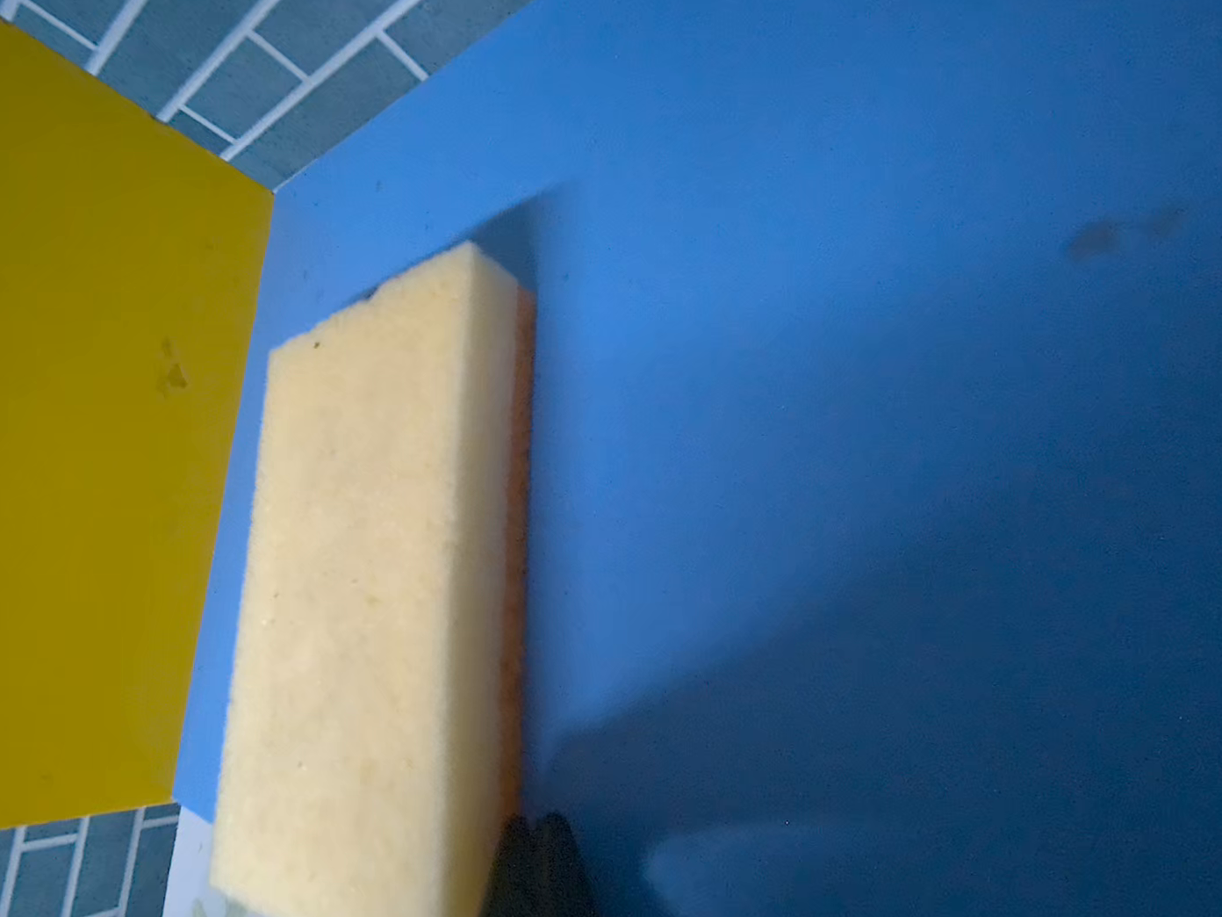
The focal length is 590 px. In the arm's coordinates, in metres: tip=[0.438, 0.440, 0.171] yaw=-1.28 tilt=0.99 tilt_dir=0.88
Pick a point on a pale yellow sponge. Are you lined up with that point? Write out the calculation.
Pale yellow sponge: at (370, 758)
Spot straight below the gripper: (552, 837)
Offset right in the image ≈ -0.022 m
Offset up in the image ≈ 0.012 m
Image right, in the arm's axes = (cos(yaw), sin(yaw)) = (cos(-1.28), sin(-1.28)) = (0.287, -0.958)
Image up, in the arm's axes = (-sin(yaw), cos(yaw)) = (0.958, 0.287)
Move = offset right · image right + offset up · image up = -0.022 · (0.287, -0.958) + 0.012 · (0.958, 0.287) = (0.005, 0.025) m
New position = tip + move = (0.438, 0.440) + (0.005, 0.025) = (0.443, 0.465) m
Length of the move = √(0.005² + 0.025²) = 0.025 m
Lined up (within 0.02 m)? 0.025 ≥ 0.02, so no
